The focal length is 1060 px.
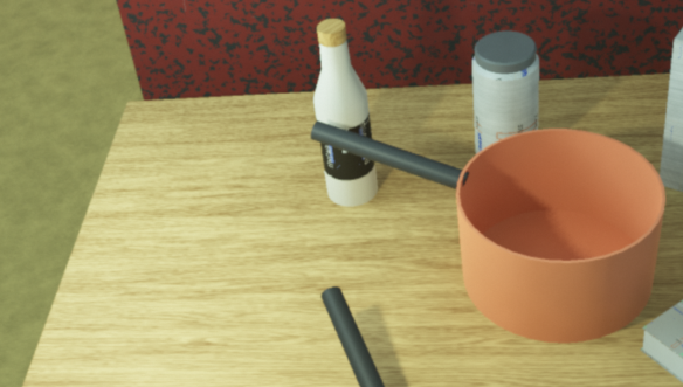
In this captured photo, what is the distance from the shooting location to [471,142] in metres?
1.31

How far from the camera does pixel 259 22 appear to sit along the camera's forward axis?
1.47 m

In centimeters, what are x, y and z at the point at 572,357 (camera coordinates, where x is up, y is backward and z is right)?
(-15.9, -104.9, 22.4)

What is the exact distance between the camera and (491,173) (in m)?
1.15

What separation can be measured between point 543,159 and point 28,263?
1.71 m

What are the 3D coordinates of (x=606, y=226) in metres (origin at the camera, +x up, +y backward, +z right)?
(-0.035, -1.174, 0.289)

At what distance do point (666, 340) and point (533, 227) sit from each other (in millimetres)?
219

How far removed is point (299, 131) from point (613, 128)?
1.277 ft

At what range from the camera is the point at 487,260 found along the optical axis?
1035mm

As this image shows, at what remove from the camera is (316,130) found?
113.2cm

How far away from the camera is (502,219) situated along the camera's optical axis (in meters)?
1.20

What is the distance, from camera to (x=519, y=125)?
122.0 cm

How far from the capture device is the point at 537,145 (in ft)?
3.75

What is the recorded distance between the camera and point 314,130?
1133 mm

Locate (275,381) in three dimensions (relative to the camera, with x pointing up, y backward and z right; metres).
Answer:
(-0.188, -1.062, -0.066)

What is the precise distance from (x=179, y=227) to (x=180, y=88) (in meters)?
0.36

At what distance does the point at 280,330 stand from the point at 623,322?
13.64 inches
